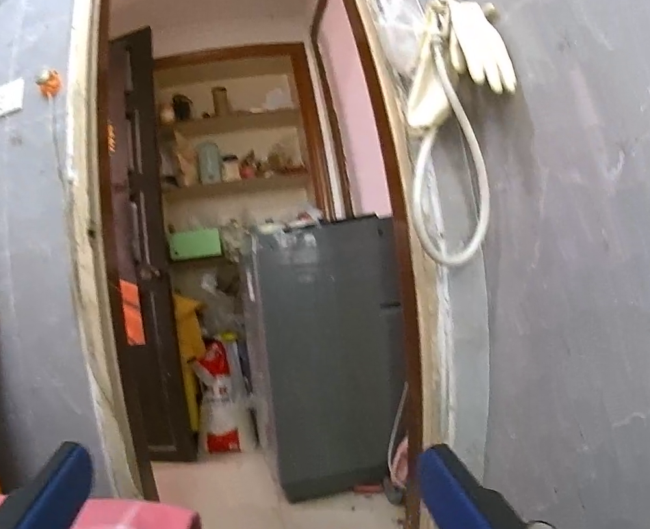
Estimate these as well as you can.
Judge whether the spot at 314,385 lies more than 80cm away from the camera. yes
In three-dimensional space, how far apart are the spot at 41,101 and the spot at 493,318? approximately 110.5cm
What's the distance from my viewpoint to the spot at 537,297? approximately 66.4cm
Depth-wise, which is further back, the spot at 309,280 or the spot at 41,101? the spot at 309,280
camera distance: the spot at 542,207 less than the spot at 493,318? yes
